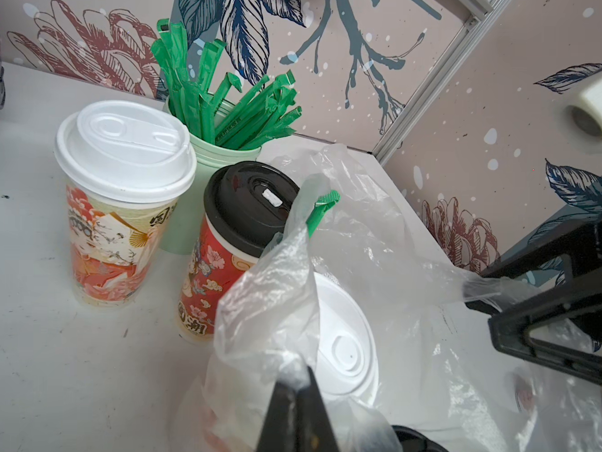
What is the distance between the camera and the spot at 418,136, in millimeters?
The depth is 866 millimeters.

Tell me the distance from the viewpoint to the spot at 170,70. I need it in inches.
Approximately 11.1 inches.

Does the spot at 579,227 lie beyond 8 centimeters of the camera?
yep

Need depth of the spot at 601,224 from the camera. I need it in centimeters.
Close to 18.1 centimeters.

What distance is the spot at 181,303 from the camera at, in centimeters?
The depth is 31.2 centimeters.

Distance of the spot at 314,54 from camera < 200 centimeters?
yep

